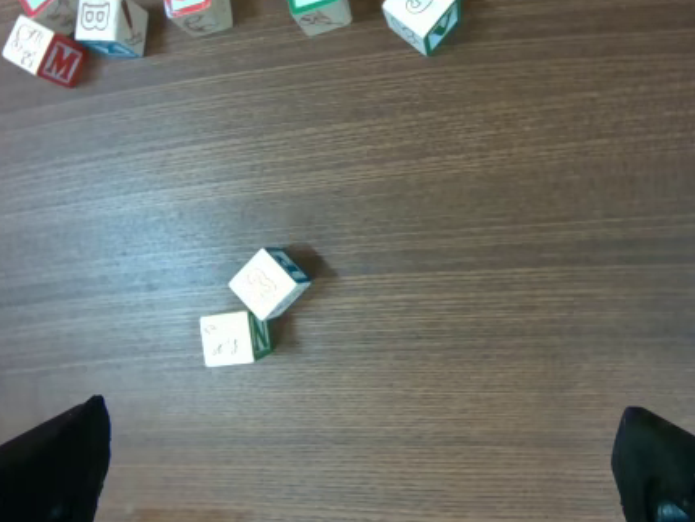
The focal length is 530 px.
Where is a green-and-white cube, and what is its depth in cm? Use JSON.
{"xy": [235, 335], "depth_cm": 29.7}
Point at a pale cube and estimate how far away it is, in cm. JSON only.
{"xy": [113, 16], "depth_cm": 31.8}
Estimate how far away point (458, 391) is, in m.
0.301
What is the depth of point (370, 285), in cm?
31.3
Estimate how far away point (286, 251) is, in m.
0.324
